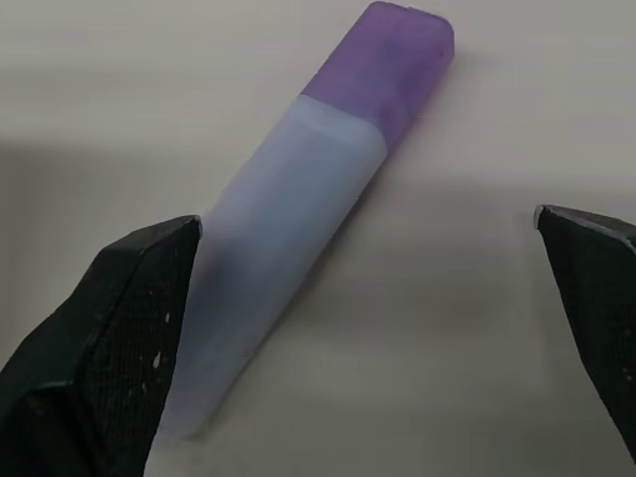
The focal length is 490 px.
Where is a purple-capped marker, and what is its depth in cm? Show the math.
Location: (309, 184)
Edges: (234, 177), (329, 242)
Span in pixels = √((329 - 234)² + (242 - 177)²) = 115 px
Physical span ≈ 2.7 cm
Distance = focal length · physical span / span in pixels = 490 · 2.7 / 115 = 11.5 cm
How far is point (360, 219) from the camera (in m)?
0.123
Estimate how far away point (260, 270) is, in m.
0.103
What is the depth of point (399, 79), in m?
0.120
